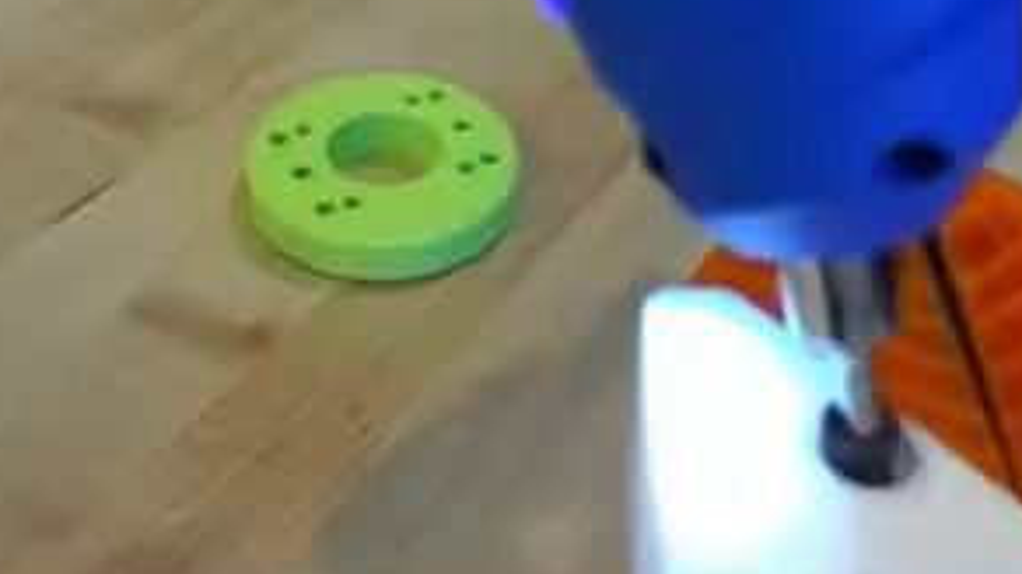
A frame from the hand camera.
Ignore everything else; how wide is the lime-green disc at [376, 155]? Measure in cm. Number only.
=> 8.6
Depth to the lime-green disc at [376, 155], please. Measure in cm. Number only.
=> 43.4
